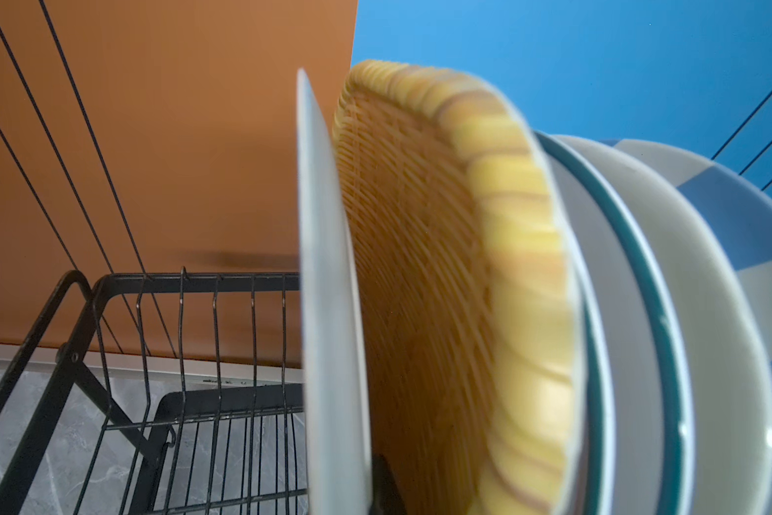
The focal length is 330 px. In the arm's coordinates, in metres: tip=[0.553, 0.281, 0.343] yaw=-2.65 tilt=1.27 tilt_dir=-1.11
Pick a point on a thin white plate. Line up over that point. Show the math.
Thin white plate: pixel (730, 372)
Going straight down, the gripper lands at: (352, 471)
Offset right in the picture ≈ 0.083 m
Offset up in the picture ≈ 0.008 m
Picture right, in the arm's axes = (cos(yaw), sin(yaw)) = (cos(-2.65), sin(-2.65)) = (-0.882, -0.472)
Picture up, in the arm's axes = (-sin(yaw), cos(yaw)) = (0.472, -0.882)
Move = offset right × picture right + offset up × picture up = 0.083 × (-0.882, -0.472) + 0.008 × (0.472, -0.882) = (-0.069, -0.046) m
Target = tip + move = (0.553, 0.281) + (-0.069, -0.046) = (0.484, 0.235) m
Distance to move = √((-0.069)² + (-0.046)²) = 0.083 m
Already lined up (within 0.02 m)? 0.083 ≥ 0.02, so no
